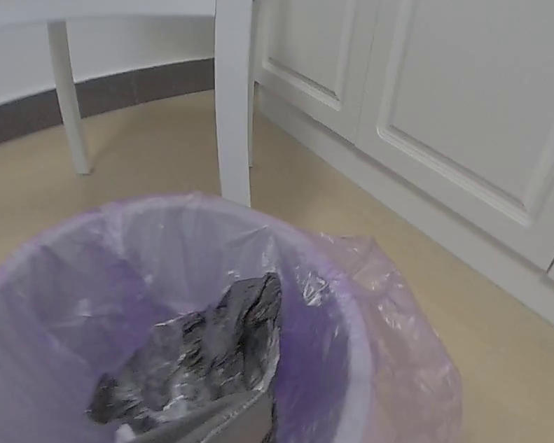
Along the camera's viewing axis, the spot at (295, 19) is 69 centimeters out.
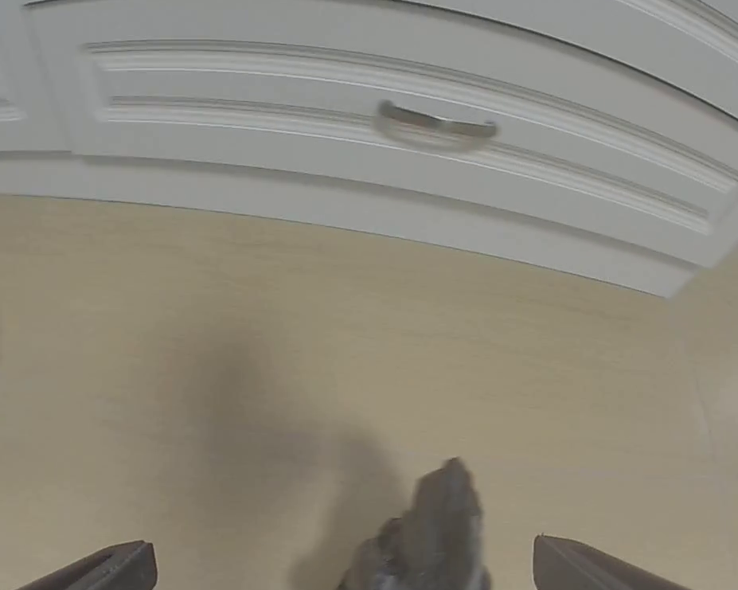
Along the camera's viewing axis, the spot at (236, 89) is 35 centimeters out.
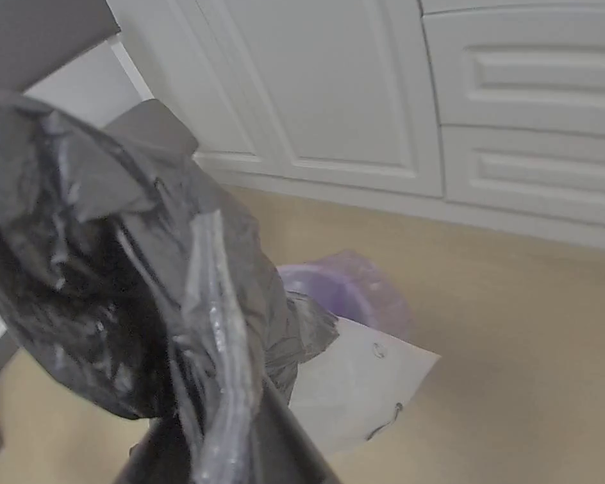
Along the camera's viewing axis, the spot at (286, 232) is 87 centimeters out.
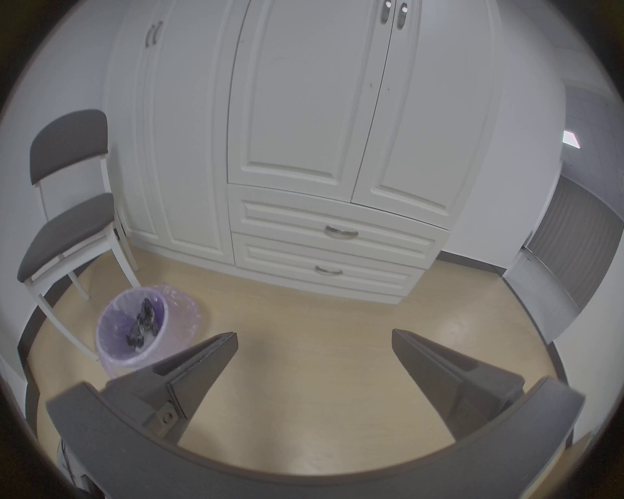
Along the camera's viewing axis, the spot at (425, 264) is 60 centimeters out.
